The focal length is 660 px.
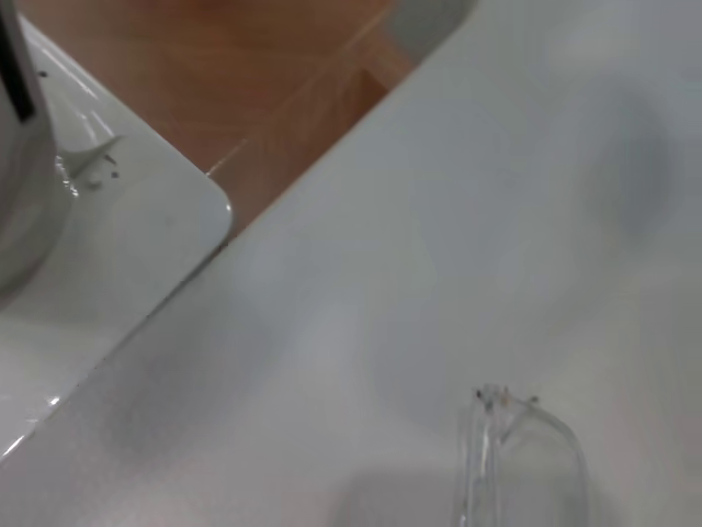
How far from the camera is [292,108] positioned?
106.6 cm

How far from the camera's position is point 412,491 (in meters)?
0.21

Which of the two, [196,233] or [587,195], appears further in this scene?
[196,233]

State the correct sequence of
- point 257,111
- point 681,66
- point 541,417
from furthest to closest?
point 257,111, point 681,66, point 541,417

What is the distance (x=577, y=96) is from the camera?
0.27 meters

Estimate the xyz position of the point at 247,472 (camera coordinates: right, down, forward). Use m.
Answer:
(-0.033, 0.062, 0.199)

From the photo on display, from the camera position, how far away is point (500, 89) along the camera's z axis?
0.26m

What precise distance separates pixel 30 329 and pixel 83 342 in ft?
0.16

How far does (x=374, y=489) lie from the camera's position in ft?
0.68

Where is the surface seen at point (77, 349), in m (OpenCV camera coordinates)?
(-0.266, 0.080, 0.634)

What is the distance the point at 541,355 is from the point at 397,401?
5.6cm

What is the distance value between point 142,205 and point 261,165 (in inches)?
14.04

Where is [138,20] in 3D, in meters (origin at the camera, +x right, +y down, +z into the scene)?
(-0.335, -0.373, 1.021)

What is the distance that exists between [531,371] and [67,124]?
61.3cm

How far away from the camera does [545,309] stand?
240 mm

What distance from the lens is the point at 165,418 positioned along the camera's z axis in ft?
0.64

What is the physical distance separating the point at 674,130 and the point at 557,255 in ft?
0.27

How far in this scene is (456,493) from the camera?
0.703ft

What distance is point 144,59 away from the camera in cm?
101.1

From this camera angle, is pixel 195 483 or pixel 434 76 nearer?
pixel 195 483

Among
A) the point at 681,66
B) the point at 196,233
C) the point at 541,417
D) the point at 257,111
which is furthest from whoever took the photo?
the point at 257,111

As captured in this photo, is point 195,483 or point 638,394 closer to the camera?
point 195,483

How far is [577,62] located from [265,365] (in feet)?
0.57
